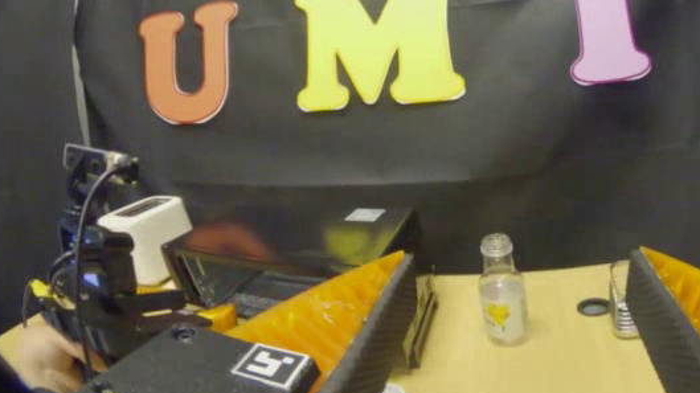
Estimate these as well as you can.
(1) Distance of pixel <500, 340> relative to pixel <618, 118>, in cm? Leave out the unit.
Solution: 52.5
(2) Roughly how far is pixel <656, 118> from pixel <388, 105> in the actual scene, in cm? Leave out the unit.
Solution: 54.4
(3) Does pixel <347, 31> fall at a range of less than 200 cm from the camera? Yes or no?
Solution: Yes
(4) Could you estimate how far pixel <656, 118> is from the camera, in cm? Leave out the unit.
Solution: 64.8
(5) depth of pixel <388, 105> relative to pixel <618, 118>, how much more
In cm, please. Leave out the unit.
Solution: 15.7
